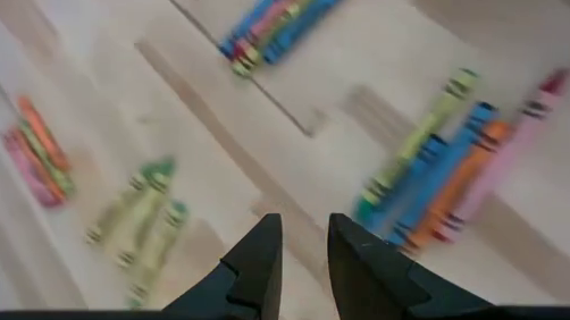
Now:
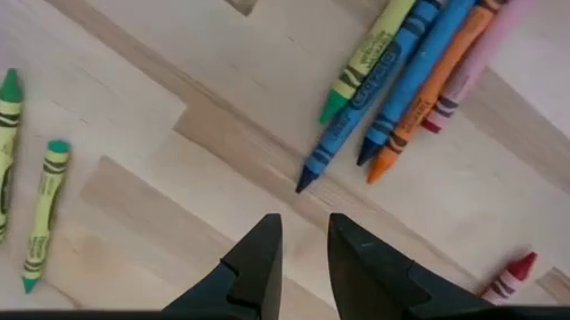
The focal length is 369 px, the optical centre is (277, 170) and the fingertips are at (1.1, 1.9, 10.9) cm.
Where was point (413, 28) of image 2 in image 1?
[424, 158]
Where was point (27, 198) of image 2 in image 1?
[153, 240]
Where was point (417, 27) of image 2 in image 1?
[427, 157]
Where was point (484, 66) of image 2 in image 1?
[487, 193]
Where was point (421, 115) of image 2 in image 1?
[429, 224]
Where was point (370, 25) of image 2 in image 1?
[393, 152]
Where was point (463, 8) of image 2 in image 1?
[463, 147]
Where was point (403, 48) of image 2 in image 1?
[416, 171]
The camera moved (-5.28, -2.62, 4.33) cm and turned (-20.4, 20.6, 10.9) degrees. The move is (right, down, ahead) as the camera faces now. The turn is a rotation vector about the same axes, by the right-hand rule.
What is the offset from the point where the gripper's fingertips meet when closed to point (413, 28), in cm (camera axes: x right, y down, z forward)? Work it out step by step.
In image 1: (424, 158)
Lens distortion: small
With the camera's turn undone = (424, 158) rotated by (20.4, -20.6, -10.9) degrees = (272, 8)
Parallax in x = 272 − 413 = -141 px
Pixels from centre = 272 − 277 = -5 px
Depth = (focal length × move right − pixels from centre × move ahead) ÷ parallax = (369 × (-5.28) − (-5) × 4.33) ÷ (-141) = (-1948.32 − (-21.65)) ÷ (-141) = -1926.67 ÷ (-141) = 13.7 cm
Right of the camera = (x − centre x) × depth ÷ focal length = (413 − 277) × 13.7 ÷ 369 = 5.0 cm
Down from the camera = (y − centre y) × depth ÷ focal length = (28 − 170) × 13.7 ÷ 369 = -5.3 cm
From the fingertips = (right, down, depth) − fingertips = (5.0, -5.3, 13.7) − (1.1, 1.9, 10.9) = (3.9, -7.2, 2.8) cm
Is that point where the fingertips would close? no
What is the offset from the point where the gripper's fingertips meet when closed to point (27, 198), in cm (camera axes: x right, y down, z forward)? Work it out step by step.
In image 1: (153, 240)
Lens distortion: small
With the camera's turn undone = (153, 240) rotated by (20.4, -20.6, -10.9) degrees = (-13, 148)
Parallax in y = 148 − 198 = -50 px
Pixels from centre = 148 − 170 = -22 px
Depth = (focal length × move down − pixels from centre × move ahead) ÷ parallax = (369 × (-2.62) − (-22) × 4.33) ÷ (-50) = (-966.78 − (-95.26)) ÷ (-50) = -871.52 ÷ (-50) = 17.4 cm
Right of the camera = (x − centre x) × depth ÷ focal length = (27 − 277) × 17.4 ÷ 369 = -11.8 cm
Down from the camera = (y − centre y) × depth ÷ focal length = (198 − 170) × 17.4 ÷ 369 = 1.3 cm
From the fingertips = (right, down, depth) − fingertips = (-11.8, 1.3, 17.4) − (1.1, 1.9, 10.9) = (-12.9, -0.6, 6.5) cm
Is that point where the fingertips would close? no
